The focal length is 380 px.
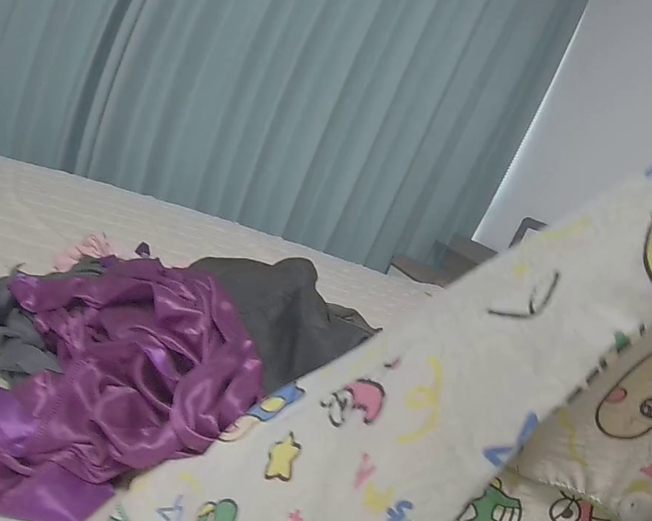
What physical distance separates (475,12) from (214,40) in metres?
1.088

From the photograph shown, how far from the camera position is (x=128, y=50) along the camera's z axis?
1.239 metres

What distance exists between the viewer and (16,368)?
24.6 cm

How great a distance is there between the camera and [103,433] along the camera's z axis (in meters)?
0.204

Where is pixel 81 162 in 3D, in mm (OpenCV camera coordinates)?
(-894, -391, 1301)

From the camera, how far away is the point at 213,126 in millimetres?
1421

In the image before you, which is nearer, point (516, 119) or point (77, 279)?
point (77, 279)

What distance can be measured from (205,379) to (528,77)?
2.038 meters

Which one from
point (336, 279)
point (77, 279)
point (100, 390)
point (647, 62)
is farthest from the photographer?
point (647, 62)

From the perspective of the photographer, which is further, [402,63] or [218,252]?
[402,63]

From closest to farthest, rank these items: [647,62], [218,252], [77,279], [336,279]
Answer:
[77,279]
[218,252]
[336,279]
[647,62]

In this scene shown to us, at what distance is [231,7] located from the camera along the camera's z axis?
1303 millimetres

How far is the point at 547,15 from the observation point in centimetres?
157.8

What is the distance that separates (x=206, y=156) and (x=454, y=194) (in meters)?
1.134

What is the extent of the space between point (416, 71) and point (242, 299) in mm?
1524

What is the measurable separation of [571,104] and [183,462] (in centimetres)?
199.7

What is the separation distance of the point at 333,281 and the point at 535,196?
1151mm

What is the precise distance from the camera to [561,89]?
1621mm

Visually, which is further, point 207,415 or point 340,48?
point 340,48

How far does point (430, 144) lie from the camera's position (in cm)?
168.8

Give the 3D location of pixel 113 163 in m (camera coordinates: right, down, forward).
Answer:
(-0.789, -0.387, 1.356)

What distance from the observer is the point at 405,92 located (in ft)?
5.130

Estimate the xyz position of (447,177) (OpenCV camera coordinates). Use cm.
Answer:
(56.6, -41.1, 177.5)
